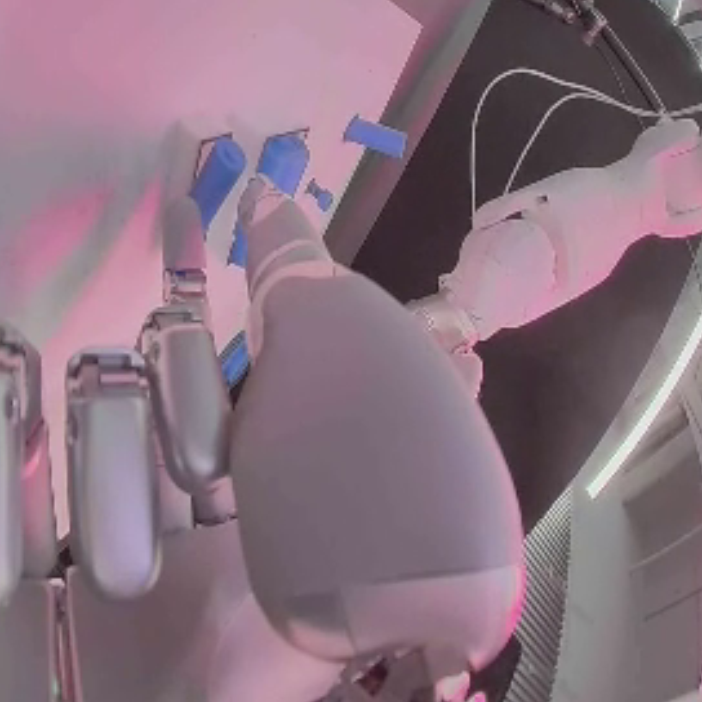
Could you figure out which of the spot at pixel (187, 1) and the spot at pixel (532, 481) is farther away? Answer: spot at pixel (532, 481)
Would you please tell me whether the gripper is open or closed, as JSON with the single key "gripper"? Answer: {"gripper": "open"}
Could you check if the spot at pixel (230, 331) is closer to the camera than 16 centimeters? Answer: Nope.
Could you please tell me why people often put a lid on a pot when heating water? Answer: A lid traps heat and steam, so the water boils sooner.
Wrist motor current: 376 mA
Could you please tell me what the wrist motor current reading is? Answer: 376 mA
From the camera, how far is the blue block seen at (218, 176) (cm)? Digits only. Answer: 12.0
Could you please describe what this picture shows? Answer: A grey robotic hand reaches toward several blue pieces on a pale, pink-lit surface, with another pale robotic arm or hand visible to the right.
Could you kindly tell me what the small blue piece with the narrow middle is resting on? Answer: On the pale, pink-lit surface.
